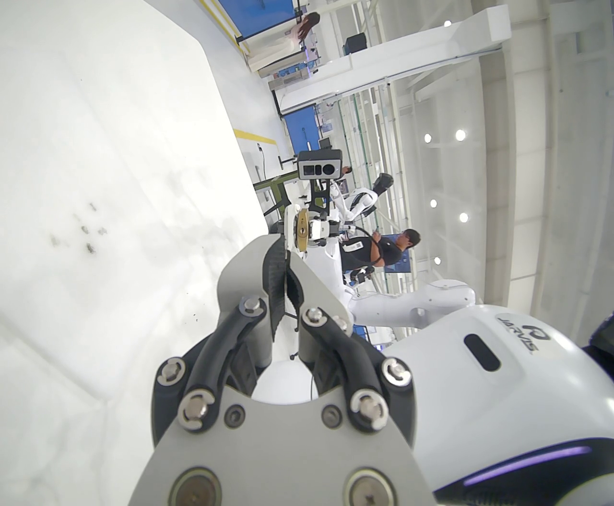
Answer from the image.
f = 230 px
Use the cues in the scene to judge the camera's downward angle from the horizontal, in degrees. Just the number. 8
